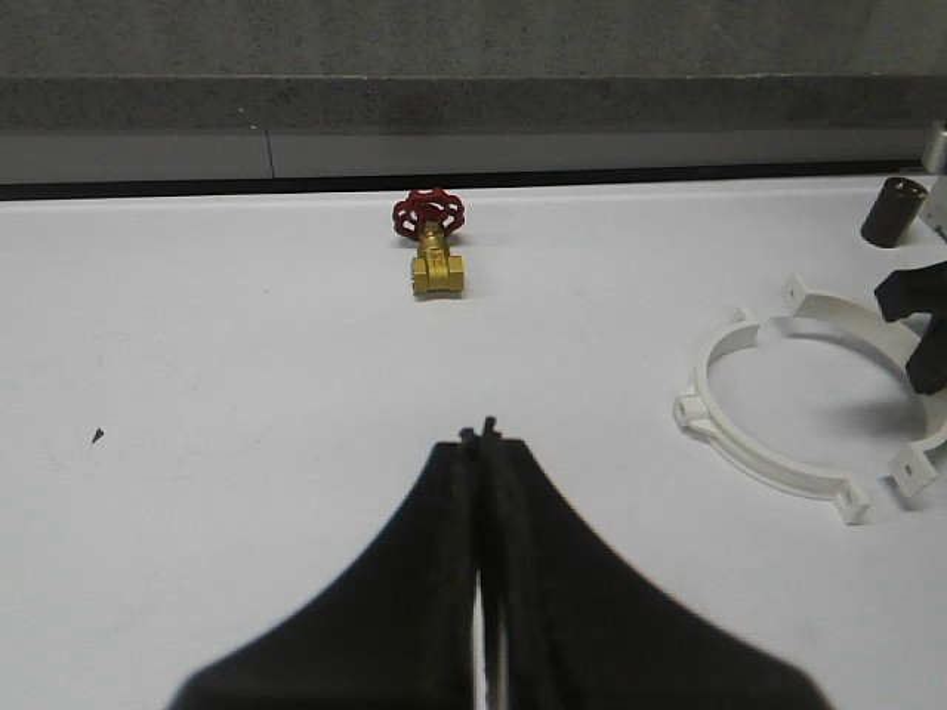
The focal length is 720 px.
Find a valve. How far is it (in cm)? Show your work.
Location: (429, 215)
Edge pixels: (428, 190), (428, 292)
Size in the image = 292 - 190 = 102 px
Actual size ~ 7.4 cm
Distance from the camera = focal length * actual size / size in the image = 720 * 7.4 / 102 = 52.2 cm
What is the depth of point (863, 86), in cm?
57.6
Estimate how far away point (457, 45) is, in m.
0.52
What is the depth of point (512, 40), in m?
0.52
